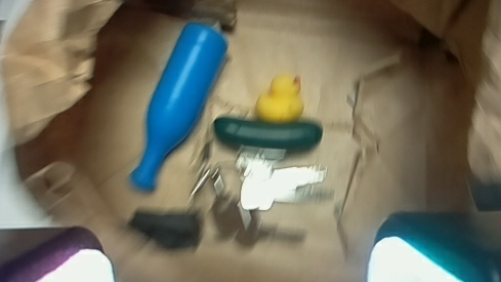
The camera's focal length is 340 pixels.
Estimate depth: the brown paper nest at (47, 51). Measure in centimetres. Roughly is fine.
15 cm, roughly.
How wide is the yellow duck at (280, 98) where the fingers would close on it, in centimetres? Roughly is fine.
Maybe 3 cm.
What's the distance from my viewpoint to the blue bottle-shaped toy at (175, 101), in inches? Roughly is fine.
It's roughly 8 in from the lens.
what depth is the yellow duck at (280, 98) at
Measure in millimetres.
223 mm or so.
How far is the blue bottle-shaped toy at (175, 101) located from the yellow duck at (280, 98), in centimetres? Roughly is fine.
My estimate is 7 cm.
